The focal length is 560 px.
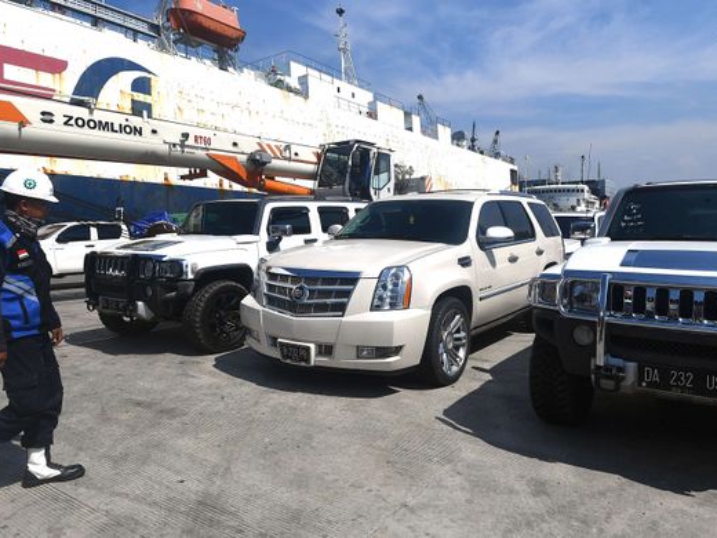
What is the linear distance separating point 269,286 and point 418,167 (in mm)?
39491

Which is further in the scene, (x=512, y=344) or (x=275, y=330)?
(x=512, y=344)

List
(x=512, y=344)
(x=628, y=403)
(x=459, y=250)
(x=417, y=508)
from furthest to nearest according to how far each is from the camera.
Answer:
(x=512, y=344) > (x=459, y=250) > (x=628, y=403) > (x=417, y=508)

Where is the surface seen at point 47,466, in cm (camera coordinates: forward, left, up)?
(328, 176, -113)

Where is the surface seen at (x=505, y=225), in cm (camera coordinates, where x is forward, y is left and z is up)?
(614, -164, 48)

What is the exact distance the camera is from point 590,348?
3.26m

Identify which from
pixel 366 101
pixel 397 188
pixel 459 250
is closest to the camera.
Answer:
pixel 459 250

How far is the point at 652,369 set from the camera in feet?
9.89

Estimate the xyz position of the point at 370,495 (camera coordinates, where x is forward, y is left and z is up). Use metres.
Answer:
(3.02, -0.07, -1.23)

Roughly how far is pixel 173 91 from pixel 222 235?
66.5 ft

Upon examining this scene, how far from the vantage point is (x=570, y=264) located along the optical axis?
355 centimetres

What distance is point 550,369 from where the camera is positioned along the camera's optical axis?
372 centimetres

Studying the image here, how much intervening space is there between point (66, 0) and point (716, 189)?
26144 millimetres

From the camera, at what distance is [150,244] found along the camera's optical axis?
669cm

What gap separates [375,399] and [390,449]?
1012 mm

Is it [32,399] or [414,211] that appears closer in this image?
[32,399]

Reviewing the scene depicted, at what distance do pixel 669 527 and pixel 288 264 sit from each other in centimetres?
344

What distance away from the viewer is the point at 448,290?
499 cm

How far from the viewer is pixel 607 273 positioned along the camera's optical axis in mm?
3253

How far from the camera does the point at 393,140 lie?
40.7m

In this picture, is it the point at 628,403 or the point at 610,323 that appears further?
the point at 628,403

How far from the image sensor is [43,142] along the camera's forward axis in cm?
856

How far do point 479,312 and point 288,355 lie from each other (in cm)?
193
